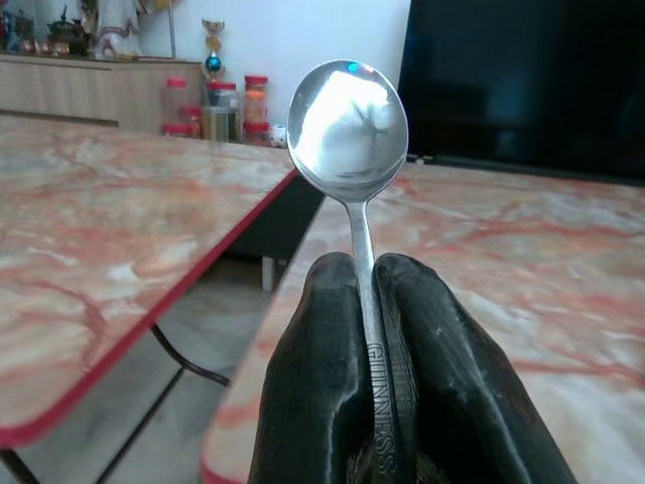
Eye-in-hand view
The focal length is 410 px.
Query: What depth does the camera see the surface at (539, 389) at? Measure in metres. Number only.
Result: 0.281
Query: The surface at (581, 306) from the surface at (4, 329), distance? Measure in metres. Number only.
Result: 0.490
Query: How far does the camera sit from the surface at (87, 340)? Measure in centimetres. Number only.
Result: 29.6
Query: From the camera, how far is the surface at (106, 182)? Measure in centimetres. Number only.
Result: 64.1
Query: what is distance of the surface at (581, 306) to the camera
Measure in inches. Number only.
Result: 15.2
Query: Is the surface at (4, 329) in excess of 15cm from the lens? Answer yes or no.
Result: Yes
